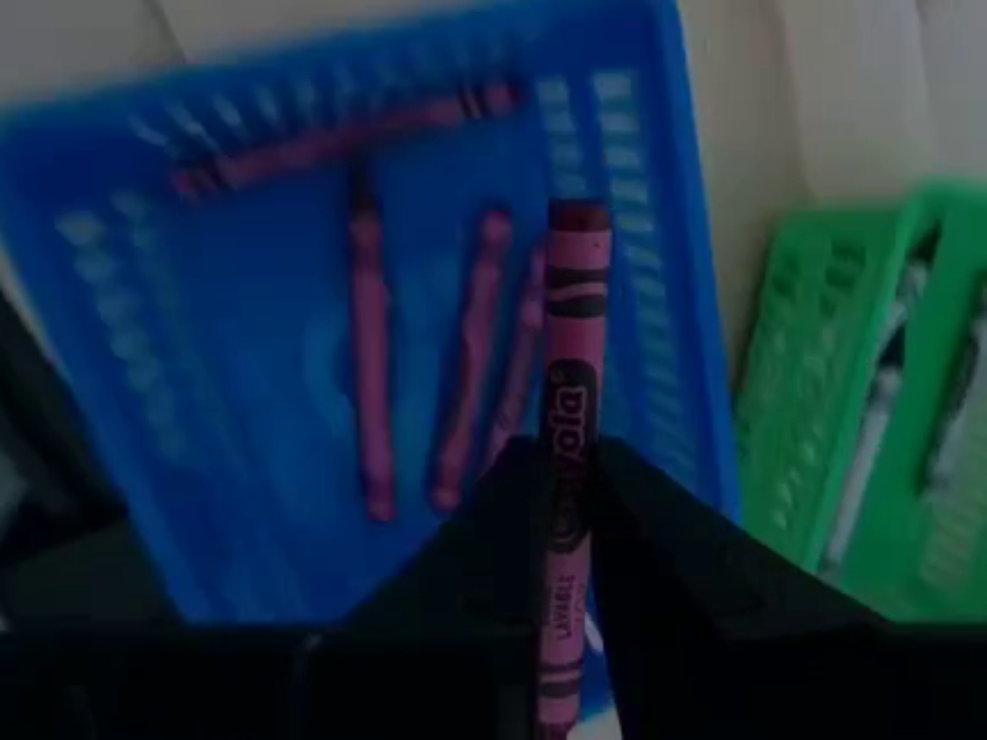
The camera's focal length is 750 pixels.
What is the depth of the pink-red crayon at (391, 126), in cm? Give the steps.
Actual size ≈ 7.8 cm
Edge pixels: (175, 186), (514, 93)
Apparent size = √((514 − 175)² + (186 − 93)²) = 352 px
Depth = focal length × actual size / apparent size = 750 × 7.8 / 352 = 16.6 cm
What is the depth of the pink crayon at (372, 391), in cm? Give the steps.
Actual size ≈ 8.8 cm
Edge pixels: (364, 167), (378, 518)
Apparent size = √((378 − 364)² + (518 − 167)²) = 351 px
Depth = focal length × actual size / apparent size = 750 × 8.8 / 351 = 18.8 cm
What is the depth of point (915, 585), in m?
0.25
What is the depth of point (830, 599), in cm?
6.1
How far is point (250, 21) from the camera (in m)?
0.16
